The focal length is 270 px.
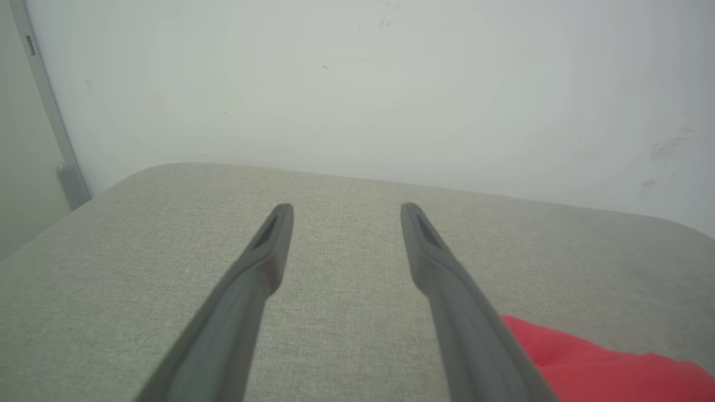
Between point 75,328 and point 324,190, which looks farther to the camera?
point 324,190

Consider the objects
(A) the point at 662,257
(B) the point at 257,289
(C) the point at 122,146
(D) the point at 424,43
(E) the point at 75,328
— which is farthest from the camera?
(C) the point at 122,146

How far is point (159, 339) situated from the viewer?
0.645ft

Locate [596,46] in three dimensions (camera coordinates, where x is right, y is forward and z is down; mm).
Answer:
(473, 518, -284)

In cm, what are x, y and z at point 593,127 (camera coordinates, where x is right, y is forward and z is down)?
(52.4, 59.0, -14.0)

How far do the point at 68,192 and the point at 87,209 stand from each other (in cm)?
51.6

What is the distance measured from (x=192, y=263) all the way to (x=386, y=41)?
1.604 ft

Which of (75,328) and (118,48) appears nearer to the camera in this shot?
(75,328)

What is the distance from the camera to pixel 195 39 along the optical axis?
20.63 inches

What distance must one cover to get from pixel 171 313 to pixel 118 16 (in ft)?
2.015

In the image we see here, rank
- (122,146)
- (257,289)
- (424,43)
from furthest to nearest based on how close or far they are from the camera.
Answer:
(122,146), (424,43), (257,289)

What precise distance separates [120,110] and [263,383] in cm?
70.0

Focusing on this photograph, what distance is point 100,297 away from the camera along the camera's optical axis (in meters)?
0.220

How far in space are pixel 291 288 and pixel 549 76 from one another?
62.8 cm

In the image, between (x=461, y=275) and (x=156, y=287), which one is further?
(x=156, y=287)

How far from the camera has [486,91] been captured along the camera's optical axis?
560mm

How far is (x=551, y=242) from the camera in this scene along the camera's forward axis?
0.367m

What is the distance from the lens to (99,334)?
19.4 cm

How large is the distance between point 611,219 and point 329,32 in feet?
1.972

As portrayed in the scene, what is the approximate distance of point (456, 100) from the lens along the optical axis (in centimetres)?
57.0

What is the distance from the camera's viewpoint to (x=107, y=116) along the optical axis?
0.606m

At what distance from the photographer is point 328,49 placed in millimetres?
528

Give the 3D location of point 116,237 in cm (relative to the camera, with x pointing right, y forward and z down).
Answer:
(-26.0, 28.7, 5.1)
